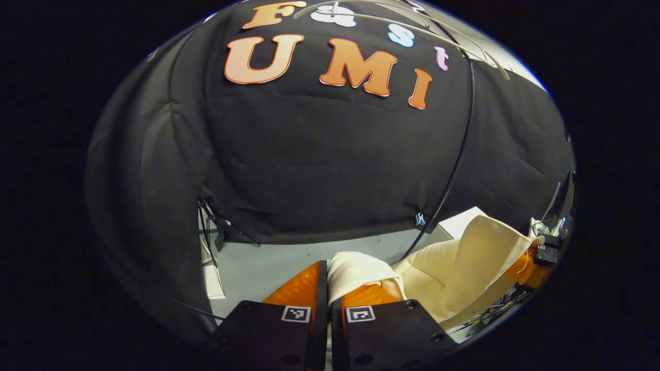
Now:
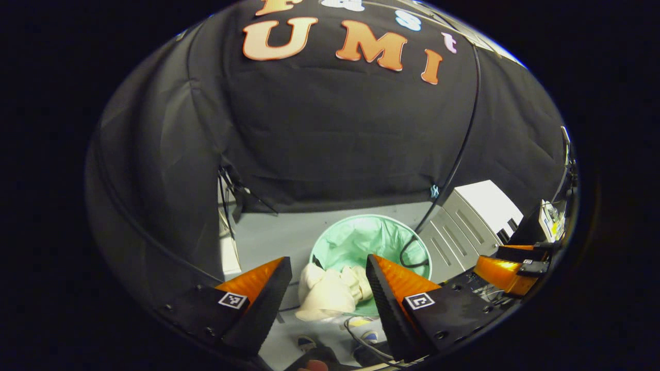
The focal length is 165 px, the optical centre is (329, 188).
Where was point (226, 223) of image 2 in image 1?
[208, 252]
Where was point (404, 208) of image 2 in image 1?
[388, 237]
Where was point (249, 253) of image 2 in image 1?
[231, 281]
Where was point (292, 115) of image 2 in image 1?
[272, 147]
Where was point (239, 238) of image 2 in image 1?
[222, 266]
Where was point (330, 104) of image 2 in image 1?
[312, 136]
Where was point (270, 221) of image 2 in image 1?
[252, 251]
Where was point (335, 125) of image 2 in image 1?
[317, 158]
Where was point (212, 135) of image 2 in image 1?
[192, 163]
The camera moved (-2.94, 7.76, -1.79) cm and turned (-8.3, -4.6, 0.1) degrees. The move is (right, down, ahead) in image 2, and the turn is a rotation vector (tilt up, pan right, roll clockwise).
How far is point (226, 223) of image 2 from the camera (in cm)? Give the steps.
Same point in image 1: (208, 252)
Lens distortion: too large to triangulate
Estimated depth ≈ 93.1 cm
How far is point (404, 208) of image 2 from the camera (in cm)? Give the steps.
Same point in image 1: (388, 237)
Lens distortion: too large to triangulate
Estimated depth ≈ 130.0 cm
